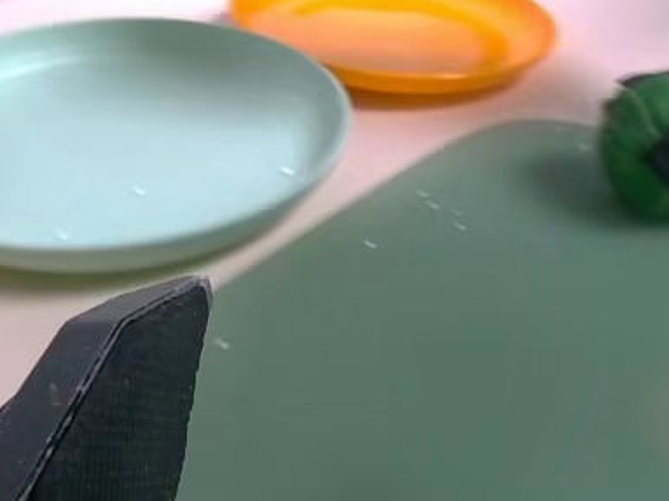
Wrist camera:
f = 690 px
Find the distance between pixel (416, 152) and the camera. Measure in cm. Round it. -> 32 centimetres
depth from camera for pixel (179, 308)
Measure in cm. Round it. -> 9 centimetres
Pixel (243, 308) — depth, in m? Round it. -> 0.23 metres
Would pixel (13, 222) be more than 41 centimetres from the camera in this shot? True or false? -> false
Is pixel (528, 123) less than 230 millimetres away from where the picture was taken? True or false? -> false
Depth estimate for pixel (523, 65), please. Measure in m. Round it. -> 0.37 metres
